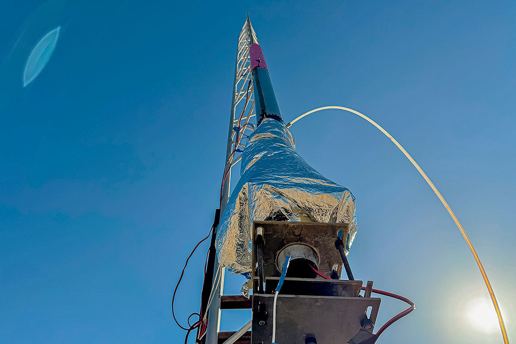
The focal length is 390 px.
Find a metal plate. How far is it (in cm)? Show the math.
Position in the image: (314, 287)
Edge pixels: (257, 285), (360, 288)
Size in pixels = sqrt((360 - 257)**2 + (288 - 285)**2) = 103 px
Real size ~ 22.8 cm
Distance from the camera = focal length * real size / size in pixels = 390 * 22.8 / 103 = 86.3 cm
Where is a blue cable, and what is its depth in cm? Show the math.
Position in the image: (283, 273)
Edge pixels: (277, 292), (289, 255)
Size in pixels = sqrt((289 - 277)**2 + (292 - 255)**2) = 39 px
Real size ~ 8.8 cm
Distance from the camera = focal length * real size / size in pixels = 390 * 8.8 / 39 = 88.0 cm
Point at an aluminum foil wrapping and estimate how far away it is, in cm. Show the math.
Position in the image: (277, 194)
Edge pixels: (216, 244), (312, 167)
Size in pixels = sqrt((312 - 216)**2 + (244 - 167)**2) = 123 px
Real size ~ 37.1 cm
Distance from the camera = focal length * real size / size in pixels = 390 * 37.1 / 123 = 117.6 cm
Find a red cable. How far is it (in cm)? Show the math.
Position in the image: (386, 294)
Edge pixels: (310, 266), (404, 315)
Size in pixels = sqrt((404 - 310)**2 + (315 - 266)**2) = 106 px
Real size ~ 23.2 cm
Distance from the camera = focal length * real size / size in pixels = 390 * 23.2 / 106 = 85.4 cm
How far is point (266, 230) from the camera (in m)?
1.00
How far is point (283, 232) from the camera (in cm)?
101.4
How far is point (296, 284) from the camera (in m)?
0.85
